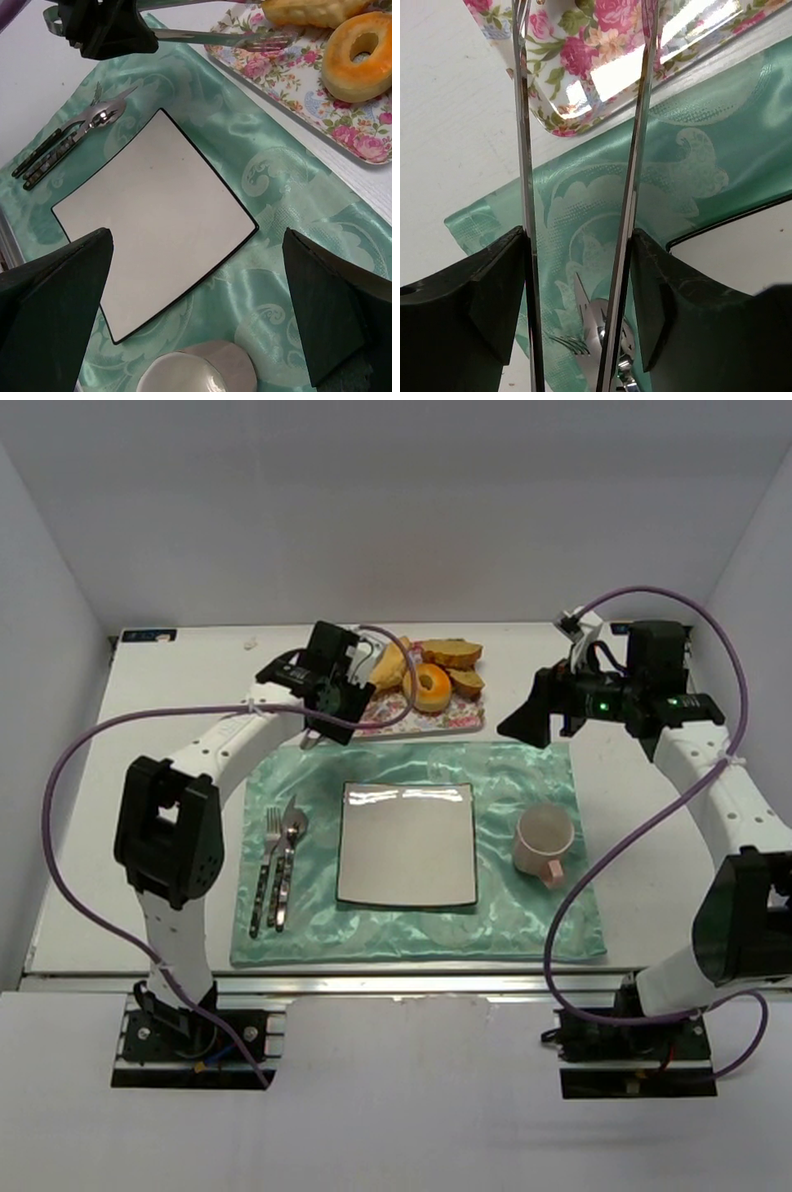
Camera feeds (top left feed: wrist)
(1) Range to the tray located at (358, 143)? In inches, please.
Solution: 13.4 in
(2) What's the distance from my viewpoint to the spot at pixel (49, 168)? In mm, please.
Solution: 506 mm
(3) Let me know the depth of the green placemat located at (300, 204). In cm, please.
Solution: 34.1 cm
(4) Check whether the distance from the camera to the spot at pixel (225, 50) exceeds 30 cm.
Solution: yes
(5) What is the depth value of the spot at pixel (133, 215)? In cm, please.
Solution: 41.4 cm
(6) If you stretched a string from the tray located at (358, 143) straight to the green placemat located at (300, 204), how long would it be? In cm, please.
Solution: 9.2 cm
